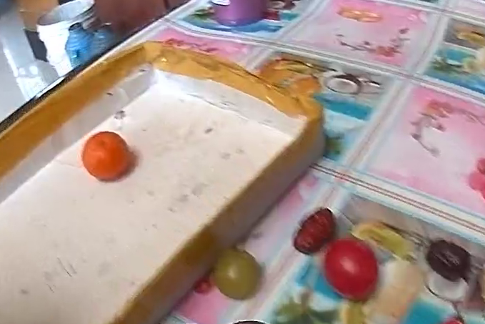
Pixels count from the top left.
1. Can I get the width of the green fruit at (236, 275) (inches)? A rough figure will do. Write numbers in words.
one inch
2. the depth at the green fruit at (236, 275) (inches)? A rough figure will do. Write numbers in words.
nine inches
